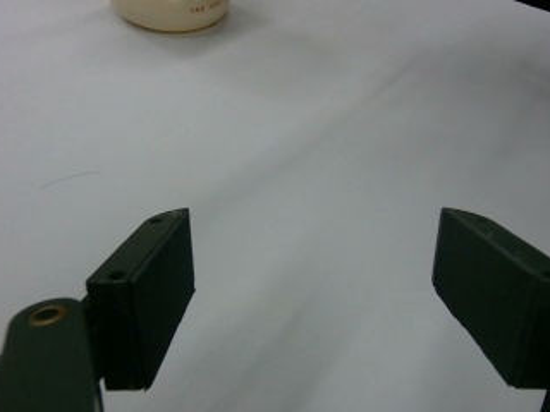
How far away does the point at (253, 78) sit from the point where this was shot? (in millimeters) 283
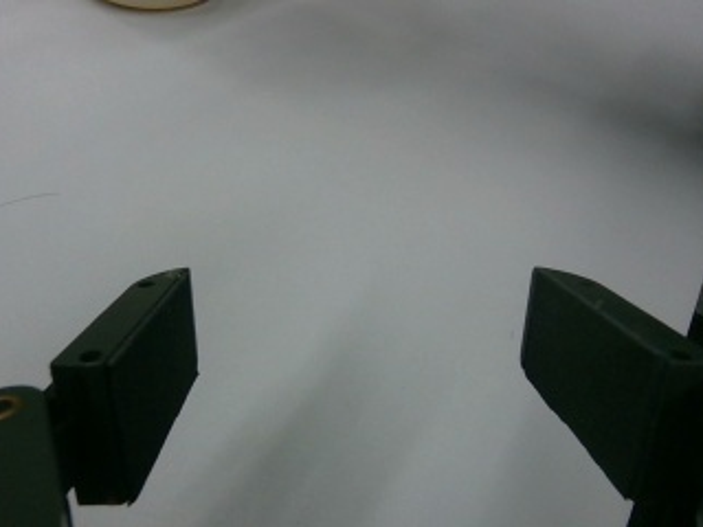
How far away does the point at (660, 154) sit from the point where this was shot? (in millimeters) 278
